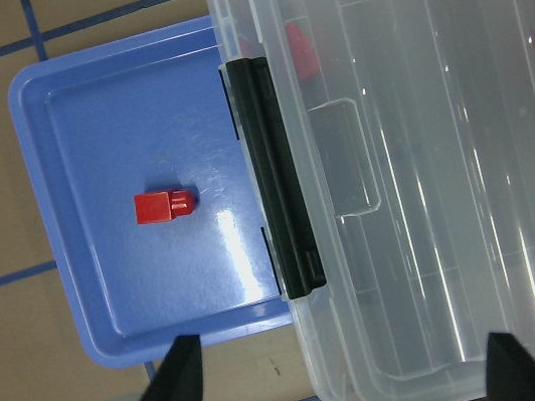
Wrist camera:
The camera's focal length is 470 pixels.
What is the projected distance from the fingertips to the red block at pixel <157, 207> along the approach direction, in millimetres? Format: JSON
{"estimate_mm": 329}
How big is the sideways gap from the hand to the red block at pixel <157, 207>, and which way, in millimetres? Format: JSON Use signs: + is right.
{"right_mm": -173}
